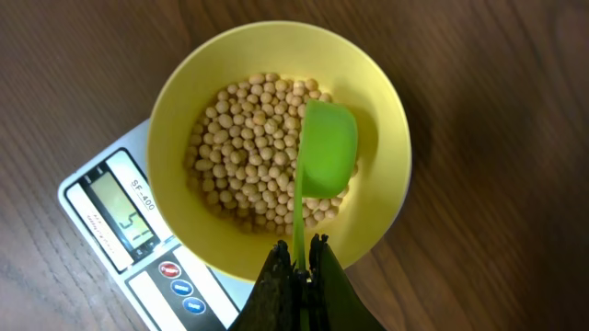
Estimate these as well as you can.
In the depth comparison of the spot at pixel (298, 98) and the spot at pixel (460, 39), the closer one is the spot at pixel (298, 98).
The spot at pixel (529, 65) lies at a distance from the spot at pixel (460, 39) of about 2 inches.
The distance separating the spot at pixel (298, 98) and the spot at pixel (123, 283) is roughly 7 inches.
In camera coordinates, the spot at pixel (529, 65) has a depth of 9 inches.
